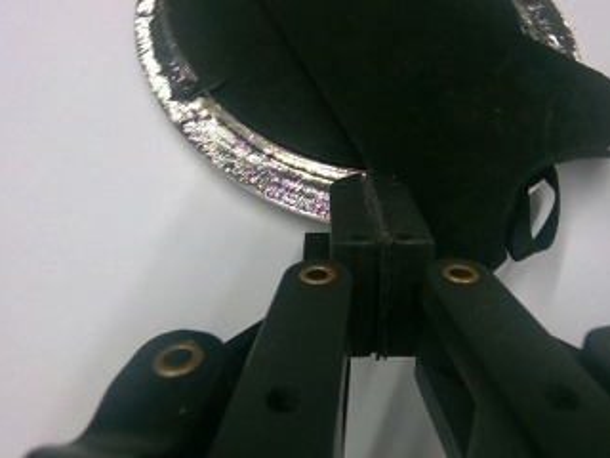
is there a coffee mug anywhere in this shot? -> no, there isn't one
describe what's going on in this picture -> a black gripper reaches in from the bottom with its jaws together, up against a dark, flat item with a shiny, sparkly silver curved border. the item has a small loop on its right side, and everything sits over a plain, pale surface.
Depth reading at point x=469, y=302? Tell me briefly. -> Estimated at 0.065 metres.
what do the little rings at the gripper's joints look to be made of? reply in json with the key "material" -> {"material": "brass-colored metal"}
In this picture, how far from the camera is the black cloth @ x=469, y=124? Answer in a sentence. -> The black cloth @ x=469, y=124 sits about 0.105 metres away.
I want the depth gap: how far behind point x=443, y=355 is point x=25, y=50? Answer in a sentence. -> Point x=25, y=50 is 0.104 metres farther back.
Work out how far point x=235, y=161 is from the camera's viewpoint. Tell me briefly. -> 0.116 metres, roughly.
